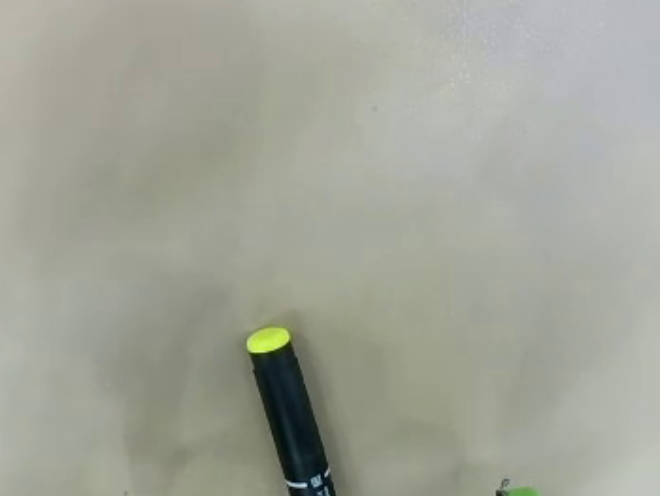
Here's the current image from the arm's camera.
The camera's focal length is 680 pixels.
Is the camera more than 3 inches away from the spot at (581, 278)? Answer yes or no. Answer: yes
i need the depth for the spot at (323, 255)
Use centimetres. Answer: approximately 14.1 centimetres
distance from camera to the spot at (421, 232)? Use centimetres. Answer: approximately 14.0 centimetres
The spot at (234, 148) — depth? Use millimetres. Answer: approximately 134 millimetres
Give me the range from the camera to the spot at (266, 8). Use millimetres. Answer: approximately 128 millimetres
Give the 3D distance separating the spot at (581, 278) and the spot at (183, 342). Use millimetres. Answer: approximately 88 millimetres
